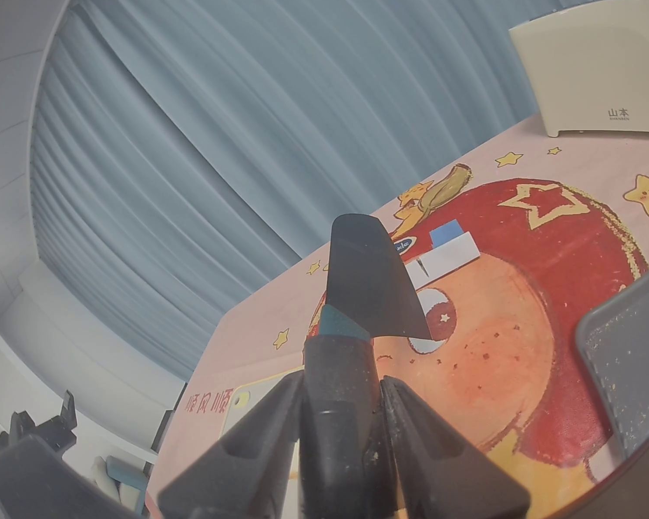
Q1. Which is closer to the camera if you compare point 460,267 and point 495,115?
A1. Point 460,267 sits closer.

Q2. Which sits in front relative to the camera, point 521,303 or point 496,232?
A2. Point 521,303.

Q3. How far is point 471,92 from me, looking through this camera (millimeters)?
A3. Somewhere near 607 millimeters.

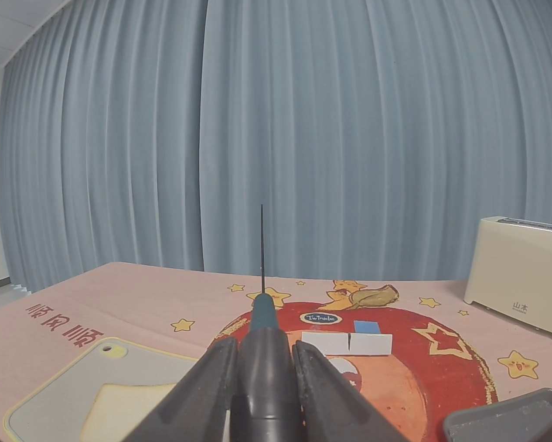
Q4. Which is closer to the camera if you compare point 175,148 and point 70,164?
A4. Point 175,148 sits closer.

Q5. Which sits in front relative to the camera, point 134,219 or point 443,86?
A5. Point 443,86.

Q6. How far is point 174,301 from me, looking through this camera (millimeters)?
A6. Somewhere near 393 millimeters.

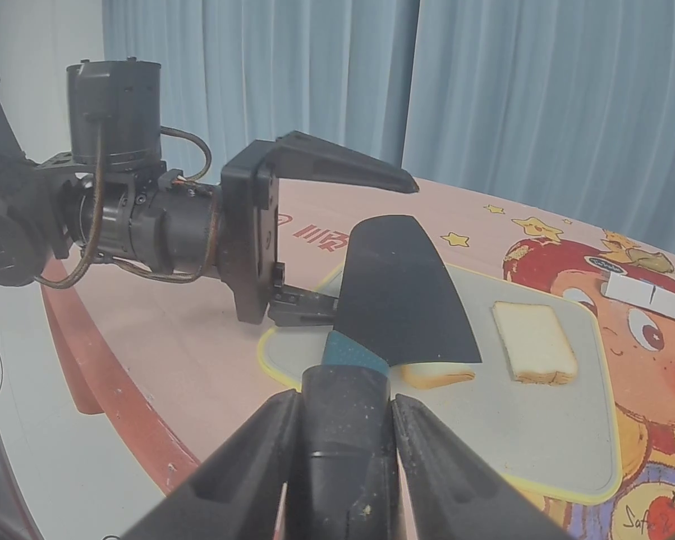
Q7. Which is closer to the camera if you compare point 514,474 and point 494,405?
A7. Point 514,474 sits closer.

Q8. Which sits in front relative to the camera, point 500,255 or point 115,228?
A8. Point 115,228.

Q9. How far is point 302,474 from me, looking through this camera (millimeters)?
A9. Somewhere near 66 millimeters.

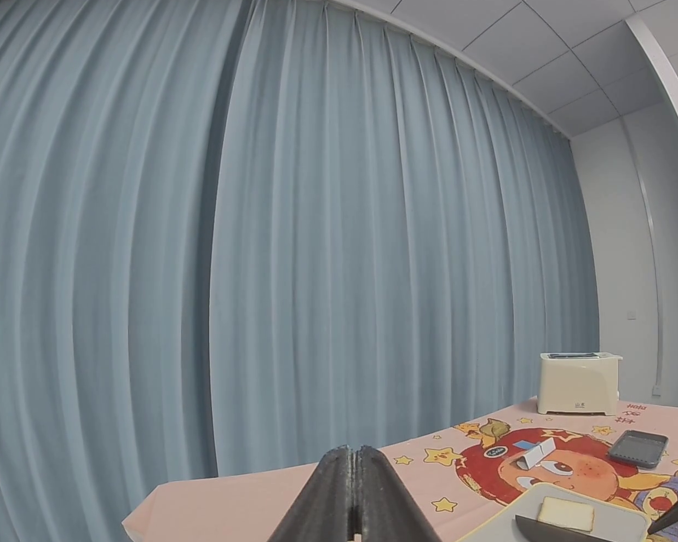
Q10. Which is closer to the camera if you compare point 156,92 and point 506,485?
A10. Point 506,485 sits closer.

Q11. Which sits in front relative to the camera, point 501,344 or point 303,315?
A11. Point 303,315.

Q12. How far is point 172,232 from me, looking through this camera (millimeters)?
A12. Somewhere near 869 millimeters.

